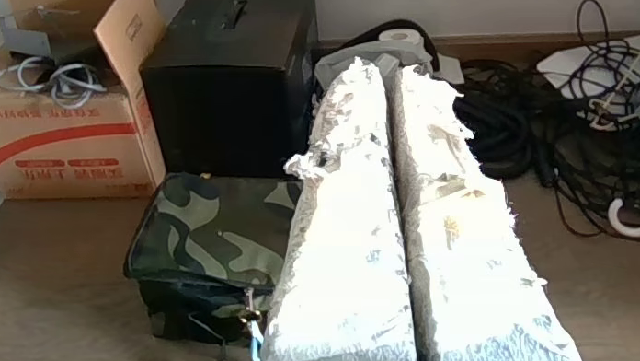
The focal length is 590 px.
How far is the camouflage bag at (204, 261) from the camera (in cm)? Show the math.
Physical span: about 23.4 cm
Edges: (187, 338), (224, 177)
Span in pixels = sqrt((224 - 187)^2 + (338 - 177)^2) = 165 px
Distance = focal length * physical span / span in pixels = 590 * 23.4 / 165 = 83.7 cm
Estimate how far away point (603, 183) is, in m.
1.074
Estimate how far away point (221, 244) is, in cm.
80.2
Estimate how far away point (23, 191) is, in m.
1.132
